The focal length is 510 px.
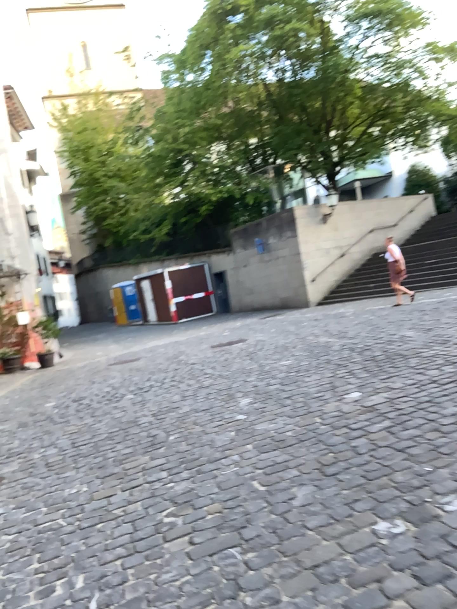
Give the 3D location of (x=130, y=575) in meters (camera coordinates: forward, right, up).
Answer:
(2.33, -0.44, -1.27)

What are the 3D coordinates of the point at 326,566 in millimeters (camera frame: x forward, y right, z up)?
(2102, 407, -1107)

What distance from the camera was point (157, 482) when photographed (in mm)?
3316

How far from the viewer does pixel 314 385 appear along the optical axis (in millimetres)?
4980

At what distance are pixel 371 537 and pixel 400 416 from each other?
154 cm

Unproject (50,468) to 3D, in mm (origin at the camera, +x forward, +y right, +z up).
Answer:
(4105, -1428, -1376)

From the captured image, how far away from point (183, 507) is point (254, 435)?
3.59 feet

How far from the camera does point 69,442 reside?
472 centimetres

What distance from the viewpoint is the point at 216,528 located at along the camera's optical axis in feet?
8.46

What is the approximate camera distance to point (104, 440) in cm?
454

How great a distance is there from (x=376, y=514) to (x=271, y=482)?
0.73 m

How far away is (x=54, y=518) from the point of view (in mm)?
3107

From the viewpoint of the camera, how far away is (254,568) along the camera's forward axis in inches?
86.1

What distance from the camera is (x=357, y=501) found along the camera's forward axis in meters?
2.55

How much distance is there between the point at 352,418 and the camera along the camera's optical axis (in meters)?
3.79
